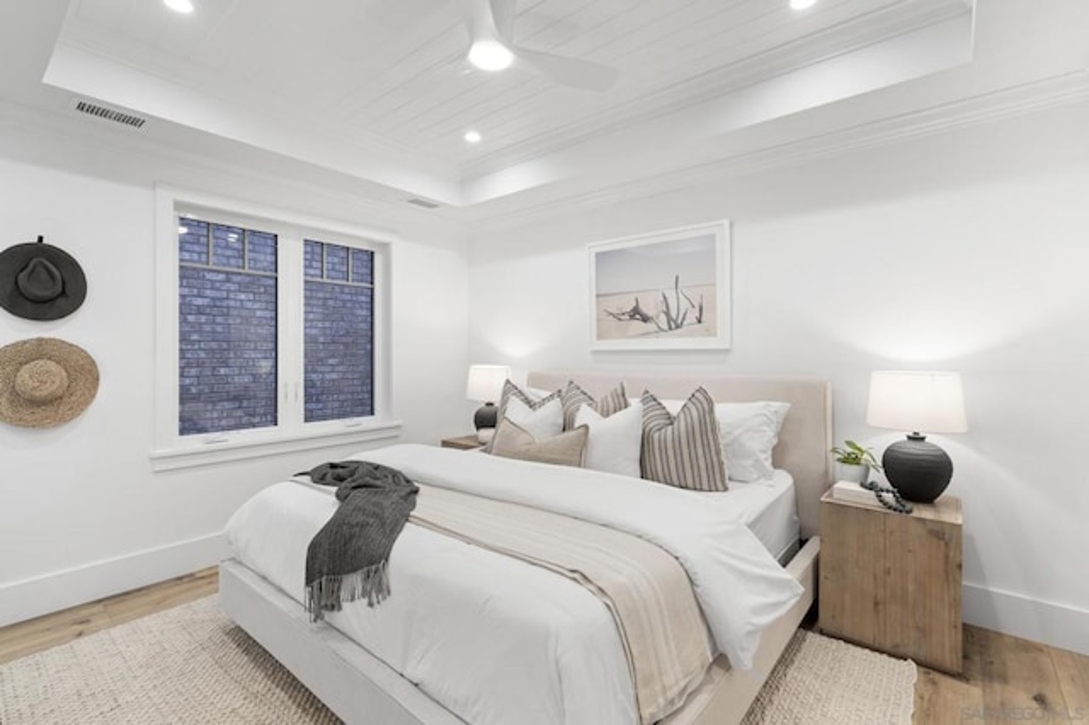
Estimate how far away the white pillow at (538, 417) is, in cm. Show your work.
Opposite edges: (505, 417), (563, 417)
Physical size ≈ 35.7 cm
Size in pixels = 563 - 505 = 58 px
Focal length ≈ 530 px
Depth = focal length · physical size / size in pixels = 530 · 35.7 / 58 = 326.2 cm
